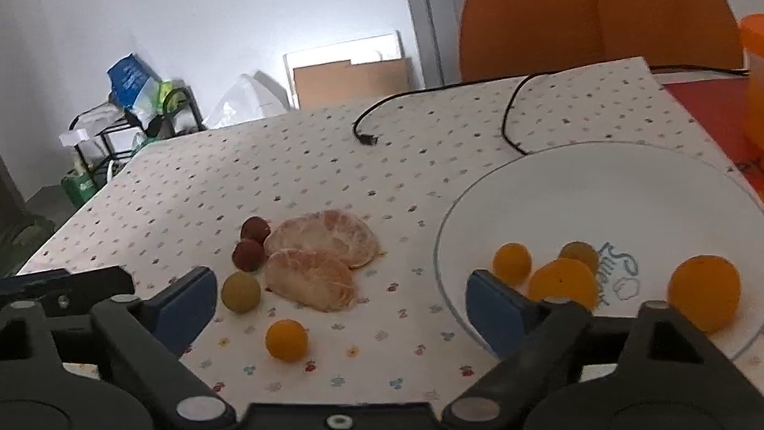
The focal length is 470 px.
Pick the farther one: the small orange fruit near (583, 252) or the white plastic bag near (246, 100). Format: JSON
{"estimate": "white plastic bag"}
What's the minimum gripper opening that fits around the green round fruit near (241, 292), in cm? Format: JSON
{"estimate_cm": 2.8}
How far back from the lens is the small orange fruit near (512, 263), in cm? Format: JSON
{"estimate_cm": 25.3}
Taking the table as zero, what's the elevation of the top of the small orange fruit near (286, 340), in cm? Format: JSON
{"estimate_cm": 2.0}
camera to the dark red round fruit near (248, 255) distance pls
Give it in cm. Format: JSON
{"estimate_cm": 34.0}
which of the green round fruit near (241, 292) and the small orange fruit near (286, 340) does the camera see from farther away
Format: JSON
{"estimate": "green round fruit"}
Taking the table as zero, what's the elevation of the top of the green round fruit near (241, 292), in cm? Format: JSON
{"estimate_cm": 2.1}
